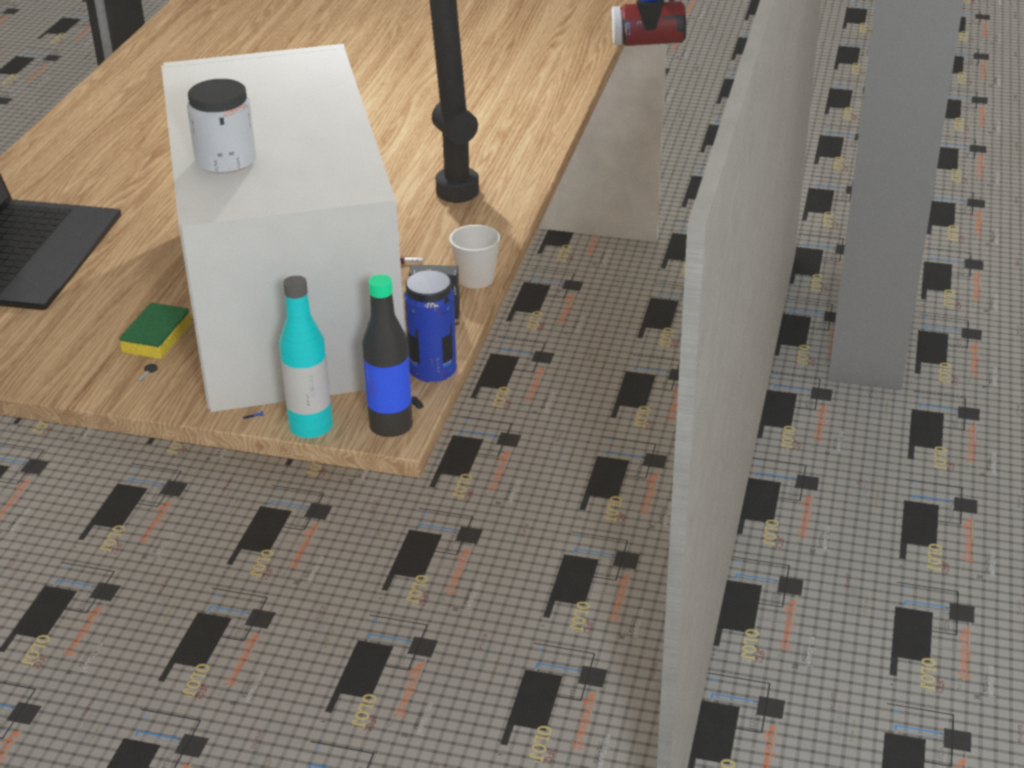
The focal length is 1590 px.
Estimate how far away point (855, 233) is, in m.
3.312
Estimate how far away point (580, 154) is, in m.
3.956
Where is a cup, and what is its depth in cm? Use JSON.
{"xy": [475, 254], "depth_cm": 239.8}
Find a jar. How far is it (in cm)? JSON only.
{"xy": [636, 31], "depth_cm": 267.6}
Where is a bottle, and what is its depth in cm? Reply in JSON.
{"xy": [304, 365], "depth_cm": 207.6}
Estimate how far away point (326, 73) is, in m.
2.392
